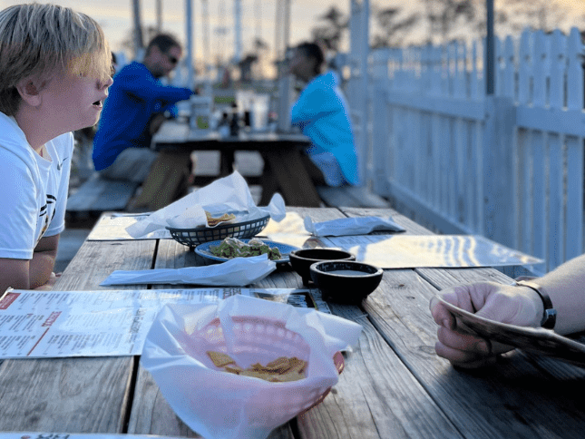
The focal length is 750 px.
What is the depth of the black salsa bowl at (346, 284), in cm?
157.4
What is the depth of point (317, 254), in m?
1.77
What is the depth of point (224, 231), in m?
2.00
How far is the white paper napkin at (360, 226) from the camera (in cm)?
234.6
